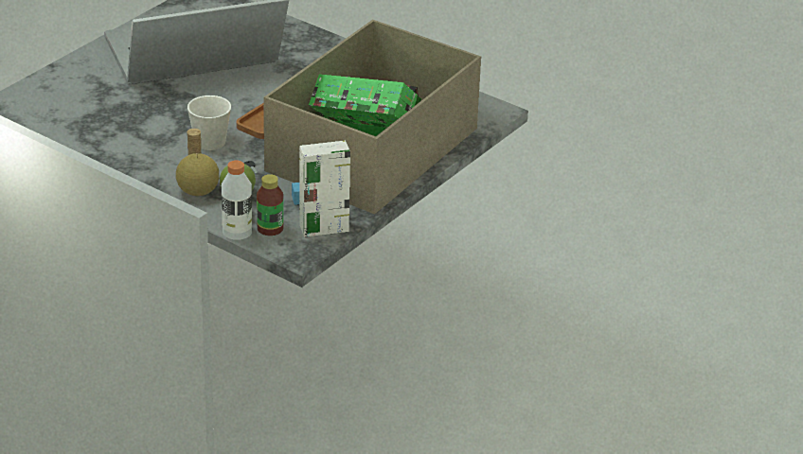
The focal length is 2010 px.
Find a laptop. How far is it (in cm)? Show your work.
Location: (199, 41)
Opposite edges: (114, 54), (283, 28)
Apparent size = √((283 − 114)² + (54 − 28)²) = 171 px
Real size ≈ 37.7 cm
Depth = focal length × real size ÷ apparent size = 2010 × 37.7 ÷ 171 = 443.1 cm
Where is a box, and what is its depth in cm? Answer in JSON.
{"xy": [362, 100], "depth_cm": 391.2}
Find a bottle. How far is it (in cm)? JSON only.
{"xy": [237, 202], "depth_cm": 370.4}
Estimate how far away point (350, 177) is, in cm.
382.3
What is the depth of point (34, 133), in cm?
350.7
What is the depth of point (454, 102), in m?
3.968
